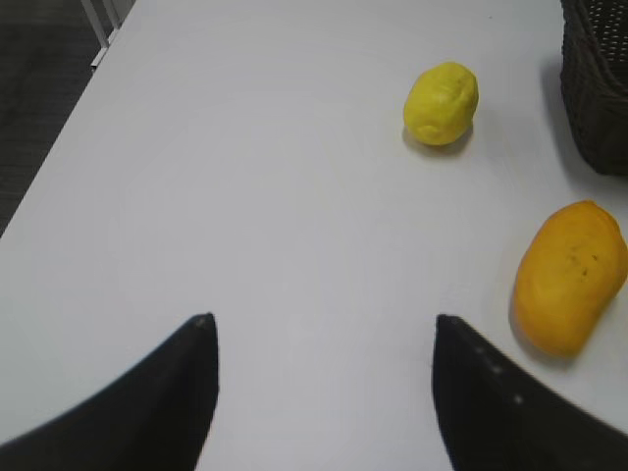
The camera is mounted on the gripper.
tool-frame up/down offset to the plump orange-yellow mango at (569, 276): Down 7.9 centimeters.
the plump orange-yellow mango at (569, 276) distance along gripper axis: 19.9 centimeters.
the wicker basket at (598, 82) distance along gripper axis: 29.7 centimeters.
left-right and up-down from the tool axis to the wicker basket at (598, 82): Right 21.8 centimeters and up 4.1 centimeters.
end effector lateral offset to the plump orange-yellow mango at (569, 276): Right 17.0 centimeters.
